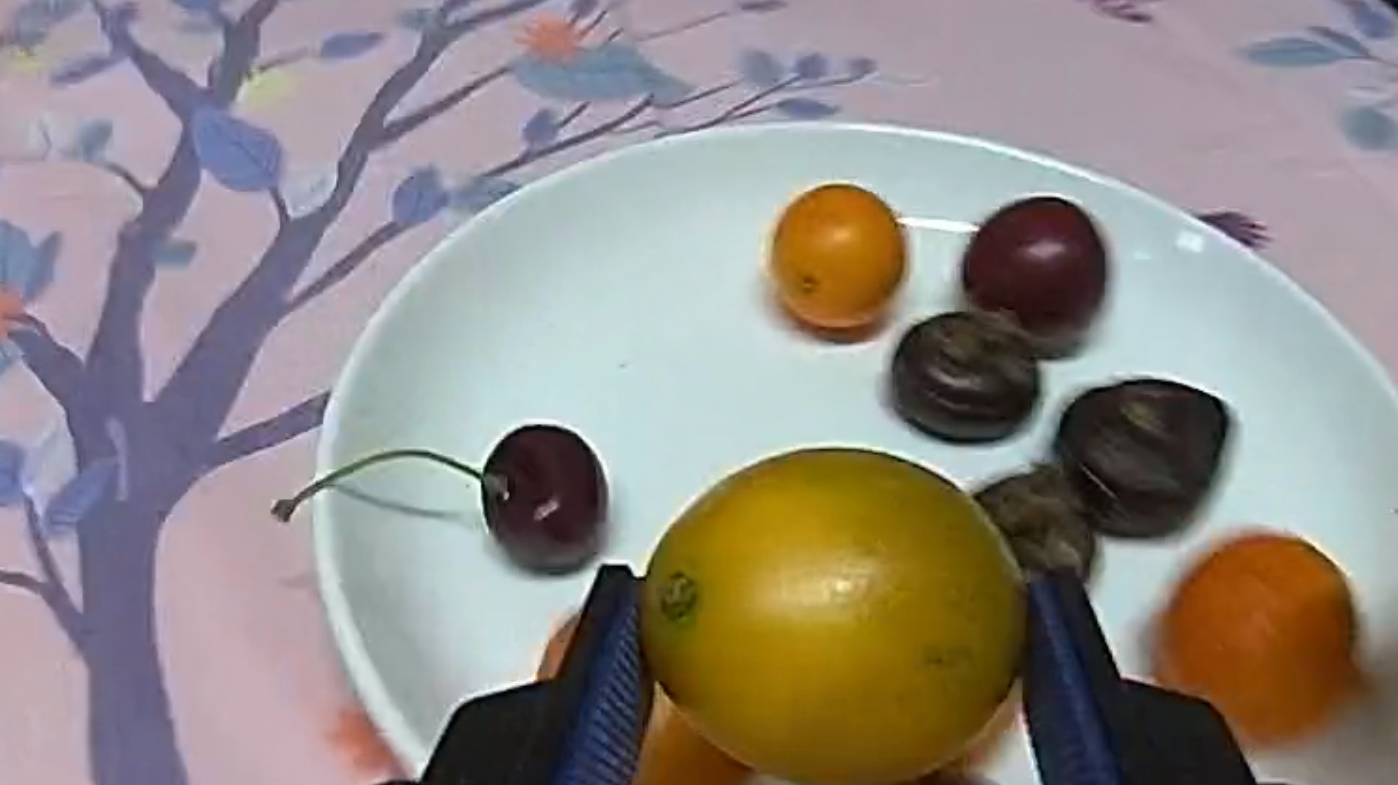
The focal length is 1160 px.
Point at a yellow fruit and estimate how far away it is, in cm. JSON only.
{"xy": [829, 615], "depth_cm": 11.5}
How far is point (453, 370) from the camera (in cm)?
26.0
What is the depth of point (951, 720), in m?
0.121
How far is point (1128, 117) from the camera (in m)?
0.430
